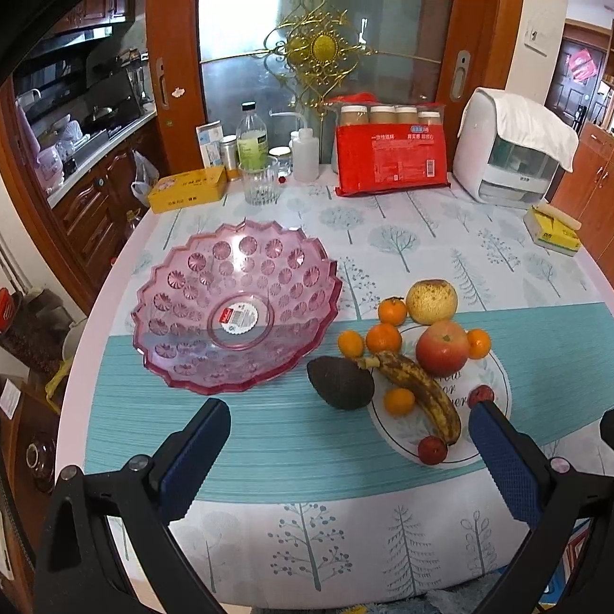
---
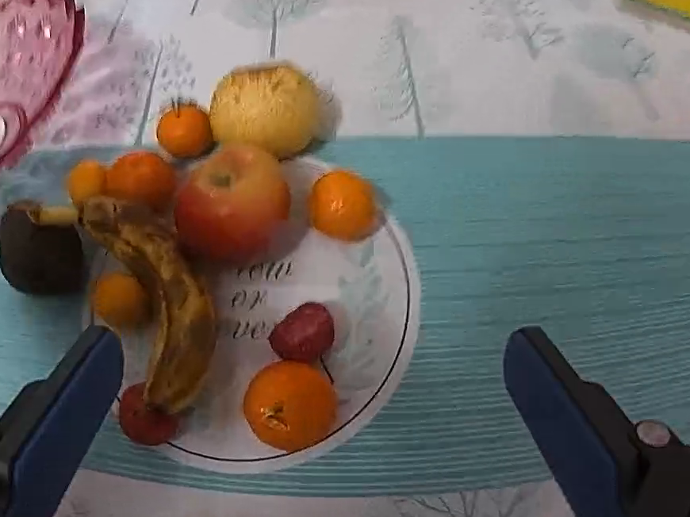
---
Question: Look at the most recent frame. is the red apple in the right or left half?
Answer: Left

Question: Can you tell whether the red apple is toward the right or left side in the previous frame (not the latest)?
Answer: Right

